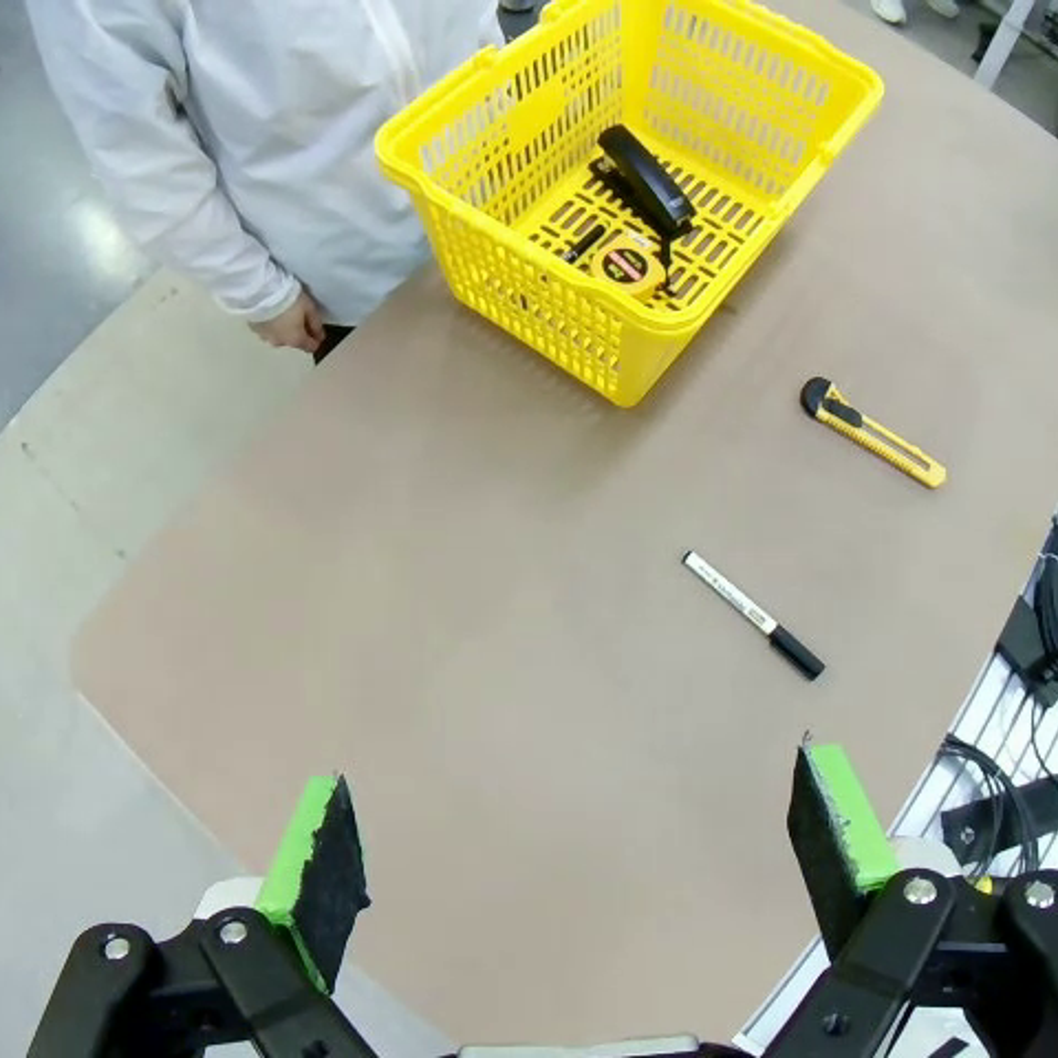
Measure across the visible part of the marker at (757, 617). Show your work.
True size ≈ 13.7 cm
Endpoints: (688, 552), (818, 674)
Size in the image = √((818 − 688)² + (674 − 552)²) = 178 px
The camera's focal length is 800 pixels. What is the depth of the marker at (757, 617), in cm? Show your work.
Distance from the camera = focal length × true size / size in the image = 800 × 13.7 / 178 = 61.6 cm
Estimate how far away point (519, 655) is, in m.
0.580
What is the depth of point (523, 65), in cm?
55.0
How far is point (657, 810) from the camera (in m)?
0.545
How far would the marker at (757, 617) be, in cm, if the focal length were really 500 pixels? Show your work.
Distance from the camera = focal length × true size / size in the image = 500 × 13.7 / 178 = 38.5 cm
